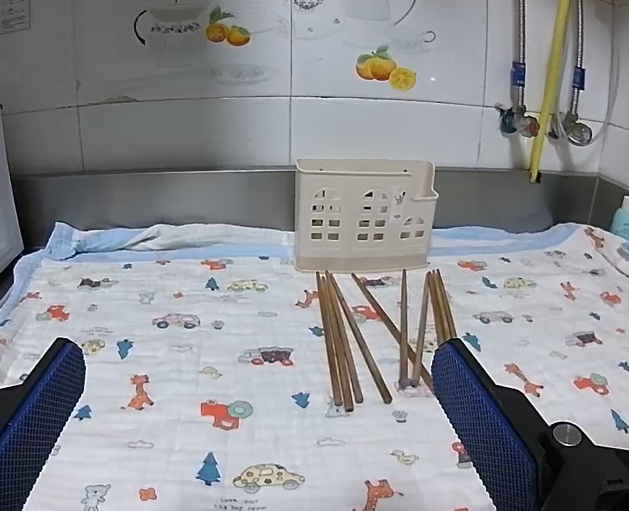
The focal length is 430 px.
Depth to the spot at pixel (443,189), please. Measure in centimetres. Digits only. 69
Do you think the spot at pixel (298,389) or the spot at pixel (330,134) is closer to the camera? spot at pixel (298,389)
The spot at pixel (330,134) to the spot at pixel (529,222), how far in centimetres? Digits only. 42
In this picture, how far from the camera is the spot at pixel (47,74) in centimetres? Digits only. 53
